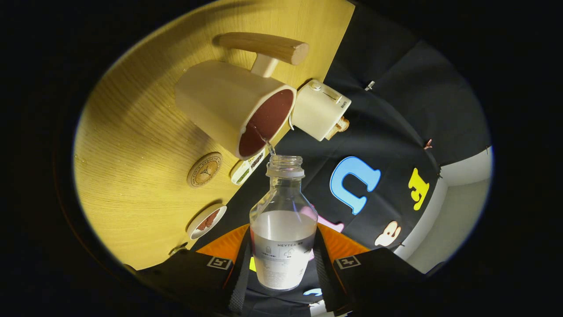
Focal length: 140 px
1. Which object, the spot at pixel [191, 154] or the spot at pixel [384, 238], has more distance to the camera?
spot at pixel [384, 238]
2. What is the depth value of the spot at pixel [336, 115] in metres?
0.389
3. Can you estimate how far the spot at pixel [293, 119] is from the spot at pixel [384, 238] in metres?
1.037
